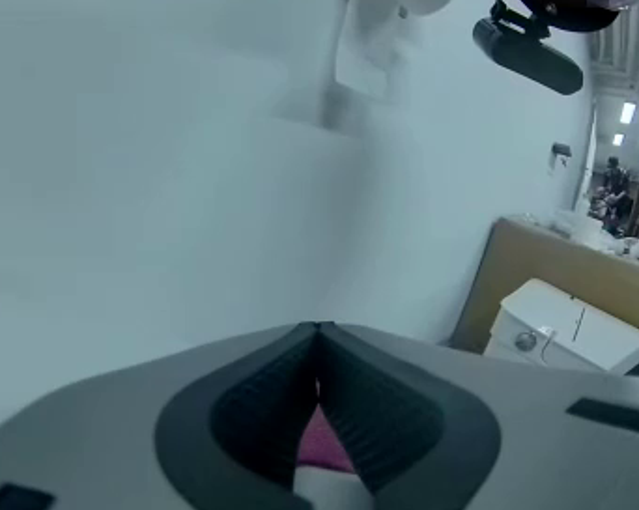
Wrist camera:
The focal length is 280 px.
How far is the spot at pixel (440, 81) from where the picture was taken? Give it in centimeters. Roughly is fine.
47
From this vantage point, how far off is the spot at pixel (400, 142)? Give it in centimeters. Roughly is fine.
47
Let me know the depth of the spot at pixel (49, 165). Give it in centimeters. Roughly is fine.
20
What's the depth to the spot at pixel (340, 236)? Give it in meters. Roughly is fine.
0.47
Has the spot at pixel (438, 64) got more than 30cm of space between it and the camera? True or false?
True
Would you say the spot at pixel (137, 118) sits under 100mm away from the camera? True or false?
False
